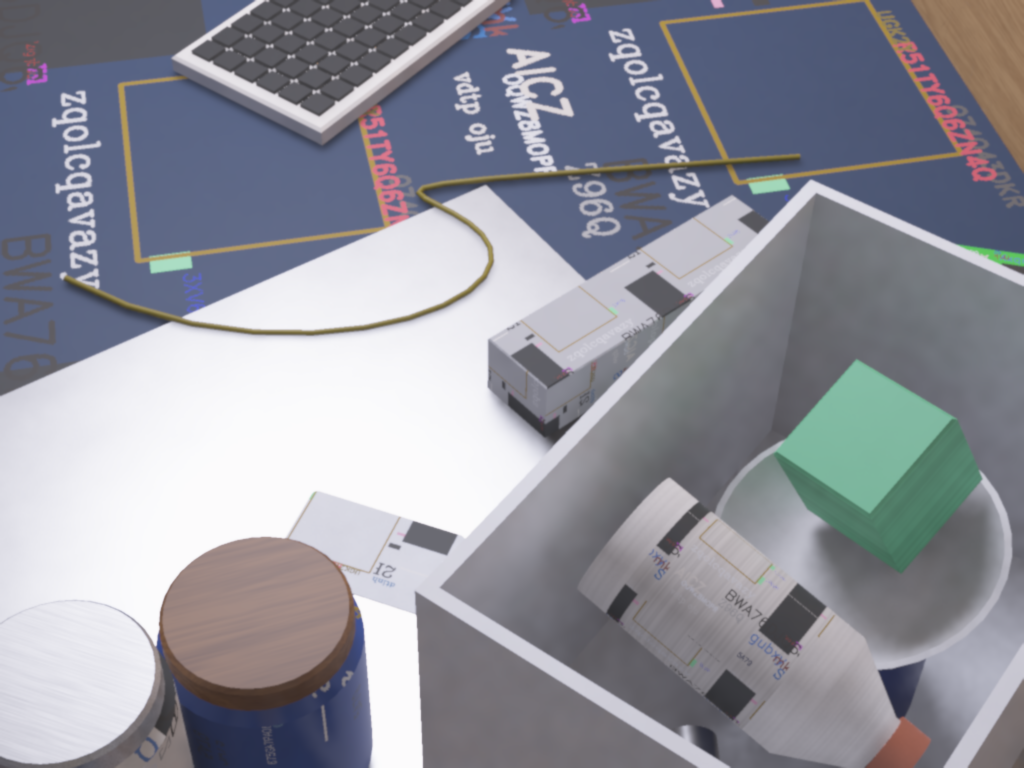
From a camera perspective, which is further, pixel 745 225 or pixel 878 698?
pixel 745 225

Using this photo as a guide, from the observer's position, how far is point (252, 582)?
0.716m

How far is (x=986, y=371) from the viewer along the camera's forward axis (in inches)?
31.68

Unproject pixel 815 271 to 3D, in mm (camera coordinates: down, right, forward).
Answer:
(-55, 148, 834)

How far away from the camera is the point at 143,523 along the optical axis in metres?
0.877

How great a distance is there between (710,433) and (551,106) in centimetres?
36.1

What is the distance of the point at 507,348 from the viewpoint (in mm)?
912

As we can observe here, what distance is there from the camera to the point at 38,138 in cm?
109.2

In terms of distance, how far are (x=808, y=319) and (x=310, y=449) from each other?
271mm

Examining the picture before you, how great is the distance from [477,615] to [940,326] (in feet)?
0.974

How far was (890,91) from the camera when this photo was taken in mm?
1140

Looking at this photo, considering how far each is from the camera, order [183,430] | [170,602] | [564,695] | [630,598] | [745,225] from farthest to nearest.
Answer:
1. [745,225]
2. [183,430]
3. [170,602]
4. [630,598]
5. [564,695]

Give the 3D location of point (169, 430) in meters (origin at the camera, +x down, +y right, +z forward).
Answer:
(0.025, -0.184, 0.921)

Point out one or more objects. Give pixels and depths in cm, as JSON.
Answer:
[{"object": "jar", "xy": [268, 658], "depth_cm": 69.0}, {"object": "card", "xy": [374, 547], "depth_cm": 86.8}]

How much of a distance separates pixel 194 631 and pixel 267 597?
0.033 meters

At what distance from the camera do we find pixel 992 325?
786 millimetres

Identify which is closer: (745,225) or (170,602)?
(170,602)

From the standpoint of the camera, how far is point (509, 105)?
112.4 centimetres
